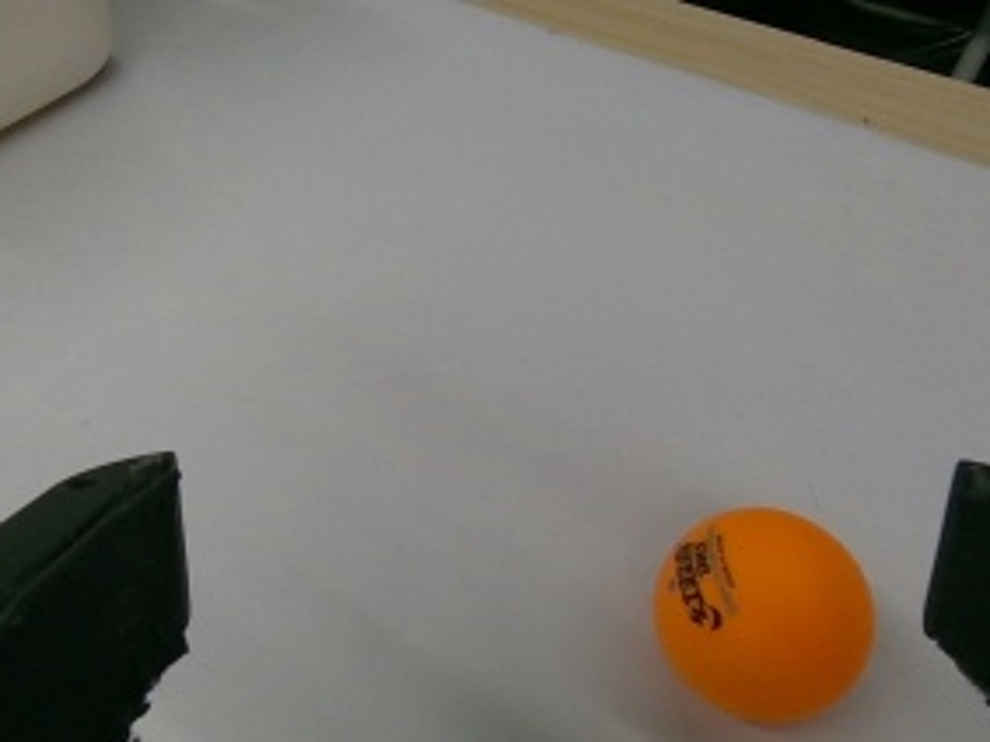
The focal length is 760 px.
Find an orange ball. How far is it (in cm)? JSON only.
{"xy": [764, 617], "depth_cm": 13.1}
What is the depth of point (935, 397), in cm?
20.1
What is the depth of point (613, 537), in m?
0.18
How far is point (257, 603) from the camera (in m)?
0.17
